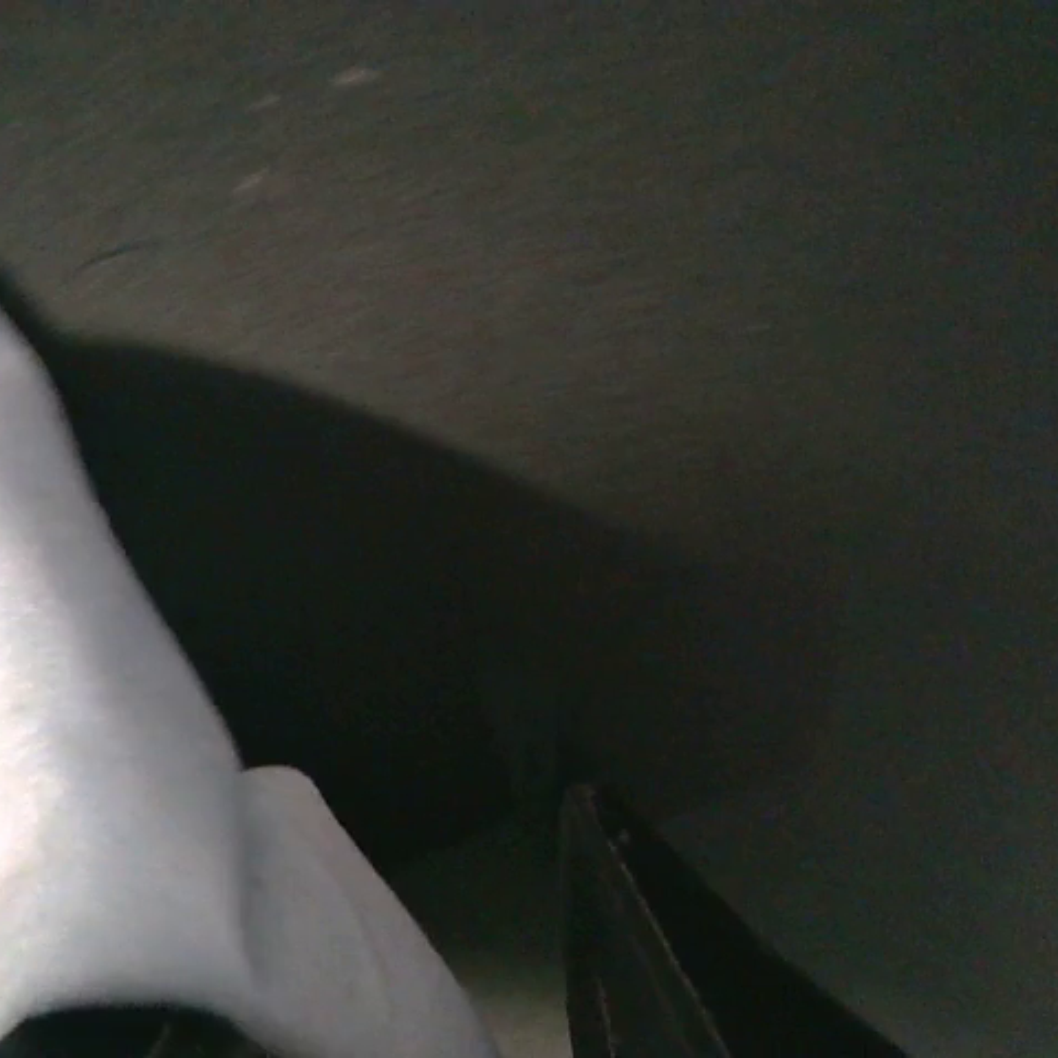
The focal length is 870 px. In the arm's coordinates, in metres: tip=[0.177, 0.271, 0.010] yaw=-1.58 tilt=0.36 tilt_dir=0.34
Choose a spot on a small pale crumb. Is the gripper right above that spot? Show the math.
Small pale crumb: at (360, 76)
Spot straight below the gripper: (445, 816)
Gap right in the image: about -0.009 m
Gap up in the image: about 0.081 m
Image right, in the arm's axes = (cos(yaw), sin(yaw)) = (cos(-1.58), sin(-1.58)) = (-0.009, -1.000)
Image up, in the arm's axes = (-sin(yaw), cos(yaw)) = (1.000, -0.009)
Move = gap right * image right + gap up * image up = -0.009 * (-0.009, -1.000) + 0.081 * (1.000, -0.009) = (0.081, 0.008) m
New position = tip + move = (0.177, 0.271) + (0.081, 0.008) = (0.258, 0.279) m
Length of the move = sqrt(0.081^2 + 0.008^2) = 0.081 m
Lined up (within 0.02 m)? 0.081 >= 0.02, so no
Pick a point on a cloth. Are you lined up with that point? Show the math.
Cloth: at (7, 821)
Spot straight below the gripper: (445, 816)
Gap right in the image: about -0.032 m
Gap up in the image: about 0.013 m
Image right, in the arm's axes = (cos(yaw), sin(yaw)) = (cos(-1.58), sin(-1.58)) = (-0.009, -1.000)
Image up, in the arm's axes = (-sin(yaw), cos(yaw)) = (1.000, -0.009)
Move = gap right * image right + gap up * image up = -0.032 * (-0.009, -1.000) + 0.013 * (1.000, -0.009) = (0.013, 0.032) m
New position = tip + move = (0.177, 0.271) + (0.013, 0.032) = (0.190, 0.303) m
Length of the move = sqrt(0.013^2 + 0.032^2) = 0.035 m
Lined up (within 0.02 m)? 0.035 >= 0.02, so no
